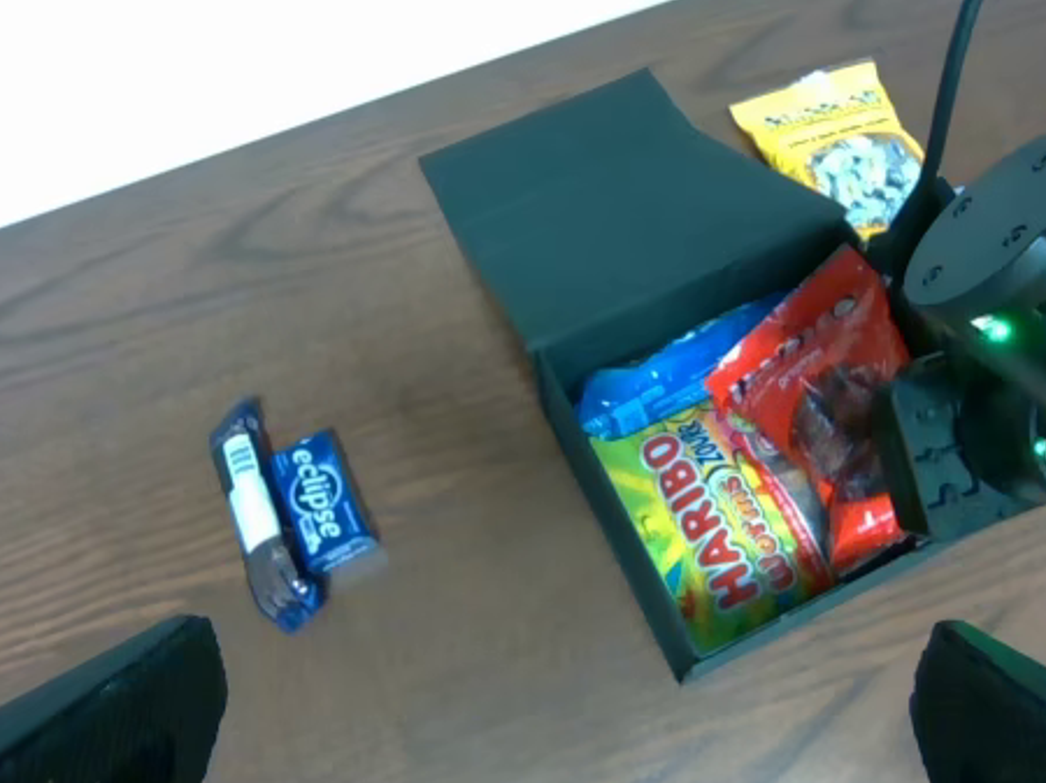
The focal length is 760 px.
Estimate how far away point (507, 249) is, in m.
0.50
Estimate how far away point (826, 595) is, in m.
0.34
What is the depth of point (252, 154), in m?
0.60
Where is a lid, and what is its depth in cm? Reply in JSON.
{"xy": [605, 205], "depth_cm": 51.6}
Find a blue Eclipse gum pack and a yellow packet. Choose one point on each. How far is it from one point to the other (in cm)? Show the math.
Blue Eclipse gum pack: pixel (335, 540), depth ≈ 42.7 cm
Yellow packet: pixel (821, 124), depth ≈ 53.8 cm
Difference in the image plane ≈ 41.8 cm
Depth difference = 53.8 - 42.7 = 11.1 cm
Distance = sqrt(difference in the image plane^2 + depth difference^2) = sqrt(41.8^2 + 11.1^2) = 43.2 cm
